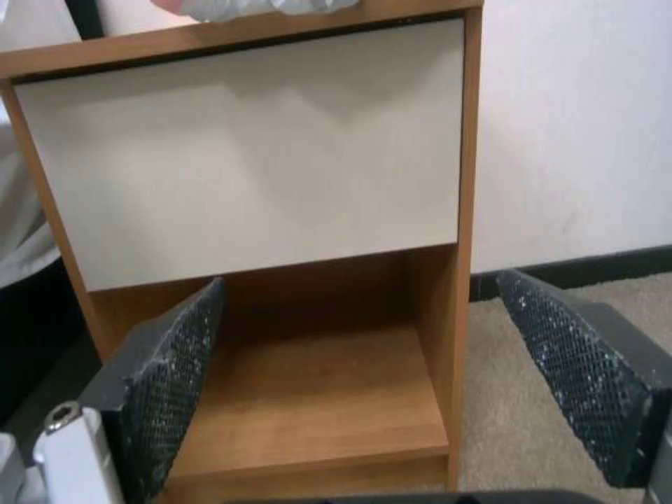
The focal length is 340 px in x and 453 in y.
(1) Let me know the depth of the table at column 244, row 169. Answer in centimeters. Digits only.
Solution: 31.1
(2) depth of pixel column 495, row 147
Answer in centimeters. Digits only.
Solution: 64.8
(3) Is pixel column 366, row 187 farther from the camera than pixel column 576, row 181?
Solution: No
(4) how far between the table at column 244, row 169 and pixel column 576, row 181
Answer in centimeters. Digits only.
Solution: 67.3
